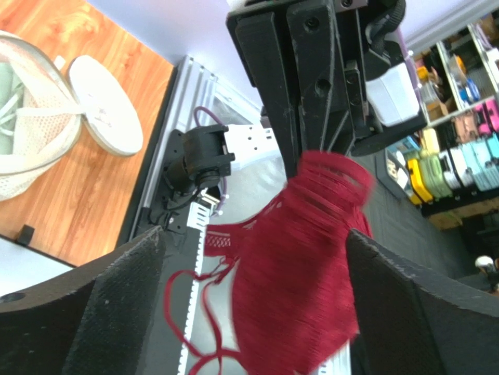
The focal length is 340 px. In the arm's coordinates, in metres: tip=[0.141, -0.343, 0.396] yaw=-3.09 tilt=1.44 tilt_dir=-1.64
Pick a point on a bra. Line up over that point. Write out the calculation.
Bra: at (301, 258)
Spot straight below the gripper: (33, 322)
Gap right in the image ≈ 0.032 m
Gap up in the image ≈ -0.004 m
Image right, in the arm's axes = (cos(yaw), sin(yaw)) = (cos(-3.09), sin(-3.09)) = (-0.999, -0.052)
Image up, in the arm's axes = (-sin(yaw), cos(yaw)) = (0.052, -0.999)
Move = gap right · image right + gap up · image up = 0.032 · (-0.999, -0.052) + (-0.004) · (0.052, -0.999) = (-0.032, 0.002) m
Goal = tip + move = (0.141, -0.343) + (-0.032, 0.002) = (0.109, -0.341) m
Length of the move = √((-0.032)² + 0.002²) = 0.032 m
Lined up before the move (within 0.02 m)? 0.032 ≥ 0.02, so no
